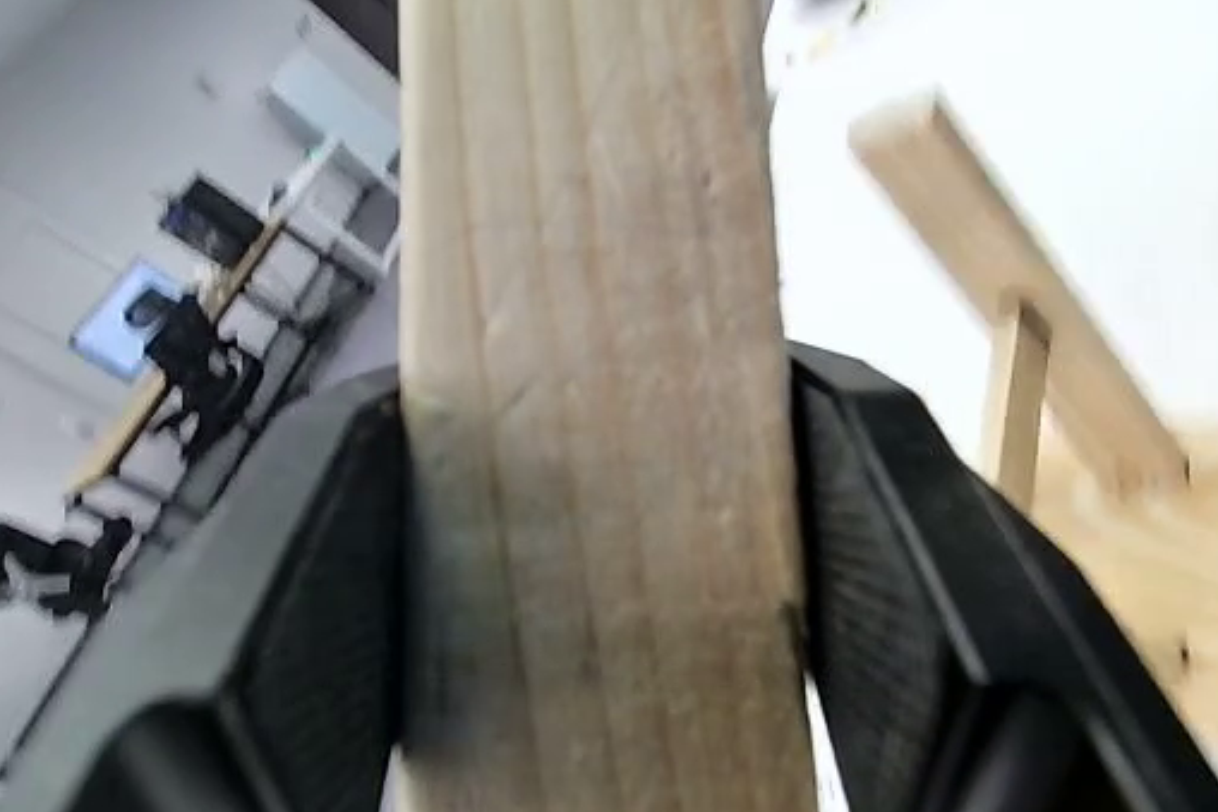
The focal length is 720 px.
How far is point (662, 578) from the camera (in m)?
0.072
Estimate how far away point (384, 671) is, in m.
0.070
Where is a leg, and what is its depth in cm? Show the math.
Location: (588, 326)
Endpoints: (400, 304), (777, 299)
Size in pixels = √((777 - 400)² + (304 - 299)²) = 377 px
Real size ≈ 3.9 cm
Depth = focal length · real size / size in pixels = 720 · 3.9 / 377 = 7.4 cm
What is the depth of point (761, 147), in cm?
7.7
